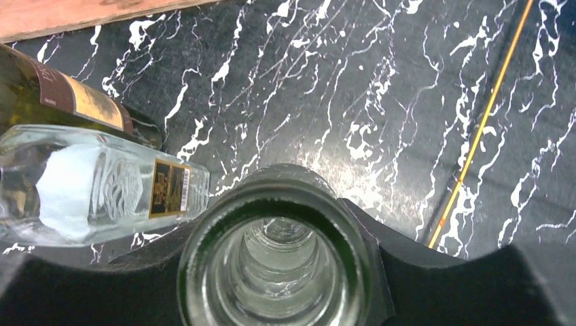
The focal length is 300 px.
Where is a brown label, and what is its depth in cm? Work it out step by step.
Position in the image: (168, 197)
Endpoints: (167, 214), (173, 163)
Size in the image = √((173 − 167)² + (214 − 163)²) = 51 px
Physical size ≈ 4.3 cm
Depth = focal length × physical size / size in the image = 300 × 4.3 / 51 = 25.3 cm
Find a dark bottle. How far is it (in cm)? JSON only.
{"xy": [45, 98], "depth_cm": 19.0}
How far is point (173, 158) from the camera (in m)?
0.26
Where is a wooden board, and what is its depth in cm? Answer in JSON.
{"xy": [32, 18], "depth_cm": 37.3}
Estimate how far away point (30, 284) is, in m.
0.04
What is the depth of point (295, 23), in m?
0.36
